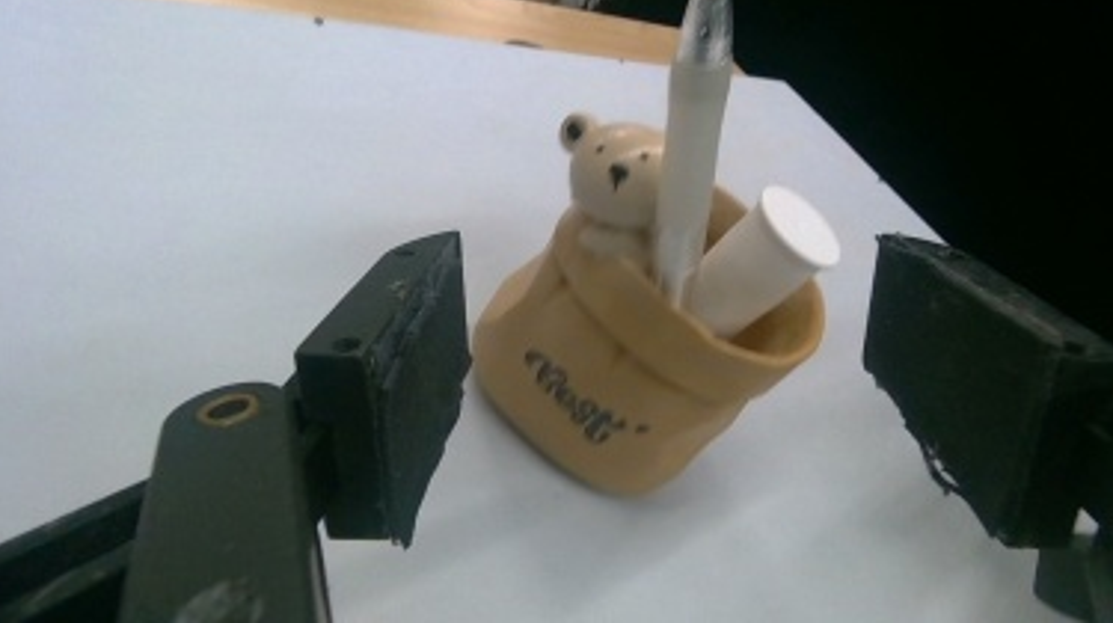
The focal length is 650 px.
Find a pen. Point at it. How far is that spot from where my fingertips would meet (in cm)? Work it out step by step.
Where the fingertips would meet: at (659, 278), depth ~ 11.2 cm
Pen: at (701, 69), depth ~ 11.8 cm
Ahead = object depth - fingertip depth = 11.8 - 11.2 = 0.6 cm
Right of the fingertips ~ 0.8 cm
Down from the fingertips ~ -3.8 cm
Total distance = sqrt(ahead**2 + right**2 + down**2) = sqrt(0.6**2 + 0.8**2 + (-3.8)**2) = 3.9 cm
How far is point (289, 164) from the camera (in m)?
0.239
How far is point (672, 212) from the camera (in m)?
0.142
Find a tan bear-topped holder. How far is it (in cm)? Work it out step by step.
Location: (609, 378)
Opposite edges: (544, 249), (735, 418)
Size in pixels = sqrt((735 - 544)**2 + (418 - 249)**2) = 255 px
Physical size ~ 7.1 cm
Distance = focal length * physical size / size in pixels = 650 * 7.1 / 255 = 18.1 cm
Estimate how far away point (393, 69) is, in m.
0.311
